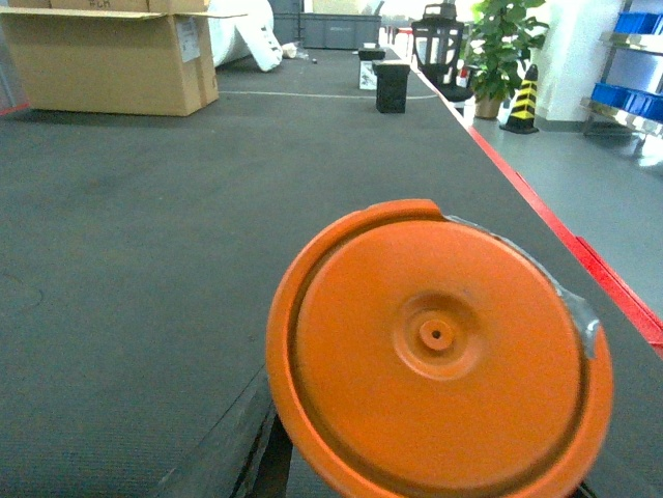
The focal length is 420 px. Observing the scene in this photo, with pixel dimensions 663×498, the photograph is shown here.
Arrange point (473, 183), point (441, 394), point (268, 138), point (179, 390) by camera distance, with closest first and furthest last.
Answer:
1. point (441, 394)
2. point (179, 390)
3. point (473, 183)
4. point (268, 138)

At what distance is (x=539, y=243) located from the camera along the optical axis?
59.6 centimetres

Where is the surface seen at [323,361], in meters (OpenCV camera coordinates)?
(-0.002, 0.016, 0.066)

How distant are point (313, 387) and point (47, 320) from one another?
471mm

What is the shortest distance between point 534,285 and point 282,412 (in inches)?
1.76

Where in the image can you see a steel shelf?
(621, 111)

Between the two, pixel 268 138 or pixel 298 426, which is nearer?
pixel 298 426

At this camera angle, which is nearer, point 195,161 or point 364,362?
point 364,362

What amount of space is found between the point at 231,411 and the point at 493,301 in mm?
47

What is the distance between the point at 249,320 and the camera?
43.6cm

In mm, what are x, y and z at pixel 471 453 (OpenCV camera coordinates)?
(20, 30, 63)

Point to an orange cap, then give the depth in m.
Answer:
(440, 349), 0.065 m

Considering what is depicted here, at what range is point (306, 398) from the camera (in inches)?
2.59

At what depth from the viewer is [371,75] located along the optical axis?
1536mm

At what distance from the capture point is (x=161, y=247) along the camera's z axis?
0.556 metres

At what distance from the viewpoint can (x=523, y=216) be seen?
67.5 centimetres

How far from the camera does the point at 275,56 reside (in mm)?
1886

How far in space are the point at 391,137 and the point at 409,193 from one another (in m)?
0.340

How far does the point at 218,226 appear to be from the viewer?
611 millimetres
